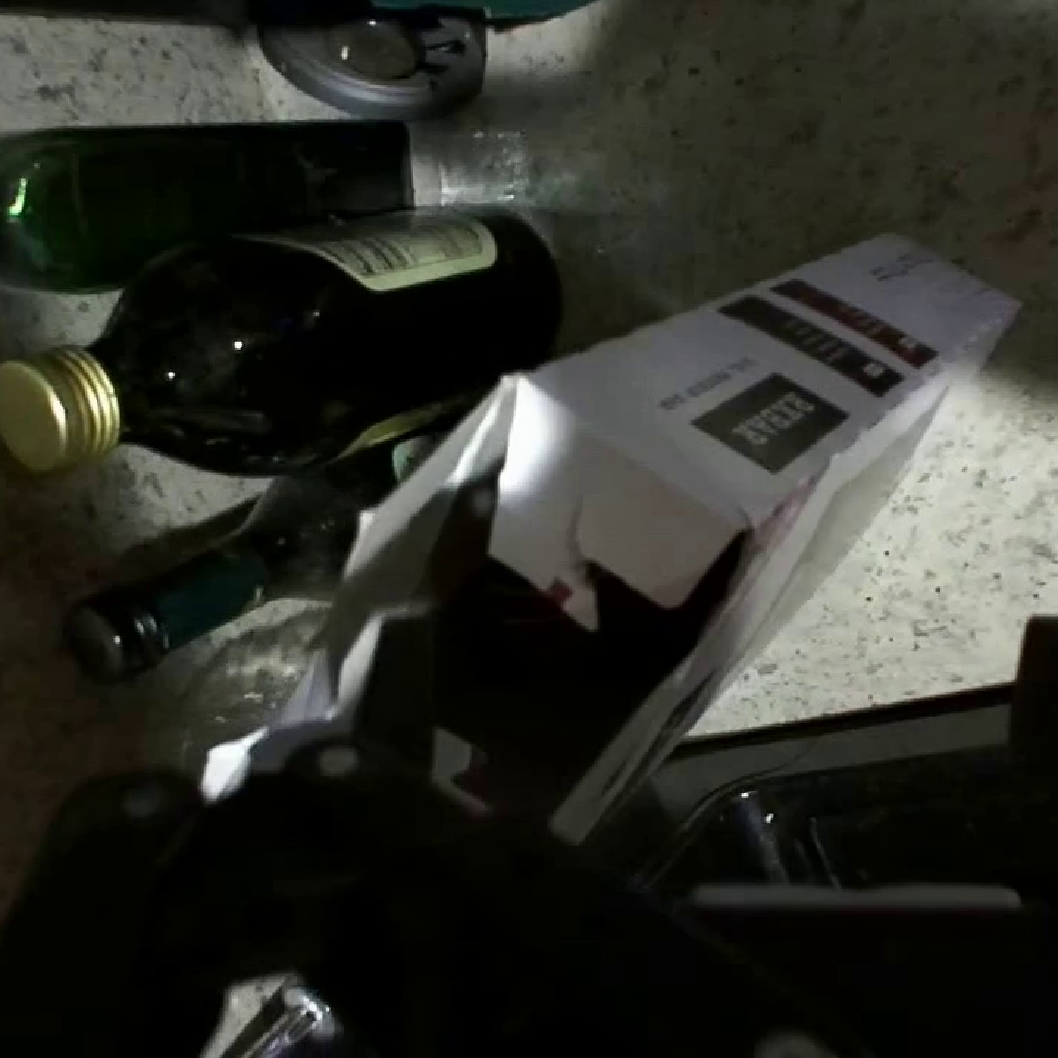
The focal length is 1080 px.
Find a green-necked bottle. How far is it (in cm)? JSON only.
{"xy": [60, 207], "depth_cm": 37.4}
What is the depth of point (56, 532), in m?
0.40
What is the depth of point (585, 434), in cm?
21.4
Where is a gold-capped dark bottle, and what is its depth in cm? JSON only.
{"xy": [296, 347], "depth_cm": 36.9}
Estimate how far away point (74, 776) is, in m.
0.38
